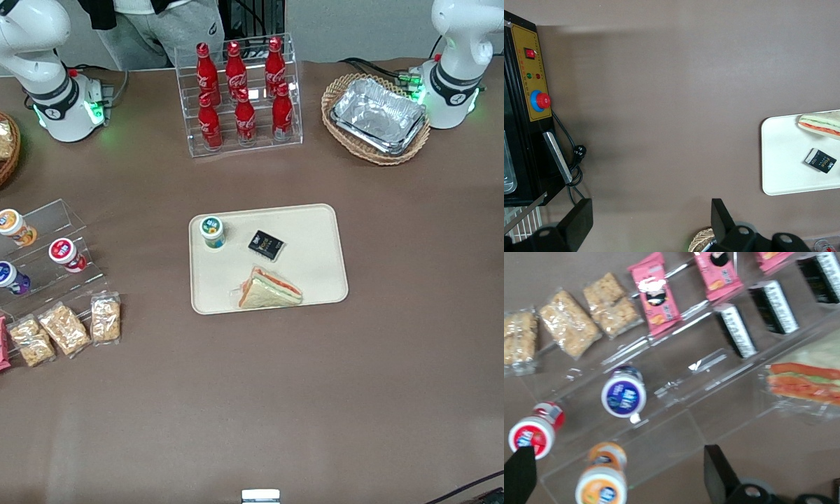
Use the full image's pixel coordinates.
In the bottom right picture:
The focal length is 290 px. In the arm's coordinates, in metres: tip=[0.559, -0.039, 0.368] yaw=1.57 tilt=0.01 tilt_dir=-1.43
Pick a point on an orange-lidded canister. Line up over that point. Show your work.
Orange-lidded canister: pixel (599, 490)
Going straight down, the gripper lands at: (638, 352)
Error right in the picture ≈ -0.040 m
Error up in the picture ≈ -0.122 m
Picture right, in the arm's axes = (cos(yaw), sin(yaw)) = (cos(1.57), sin(1.57)) = (0.001, 1.000)
Picture up, in the arm's axes = (-sin(yaw), cos(yaw)) = (-1.000, 0.001)
Move = error right · picture right + error up · picture up = -0.040 · (0.001, 1.000) + (-0.122) · (-1.000, 0.001) = (0.122, -0.040) m
Goal = tip + move = (0.559, -0.039) + (0.122, -0.040) = (0.681, -0.079) m
Distance to move = √(0.122² + (-0.040)²) = 0.128 m
Lined up before the move (within 0.02 m)? 0.128 ≥ 0.02, so no
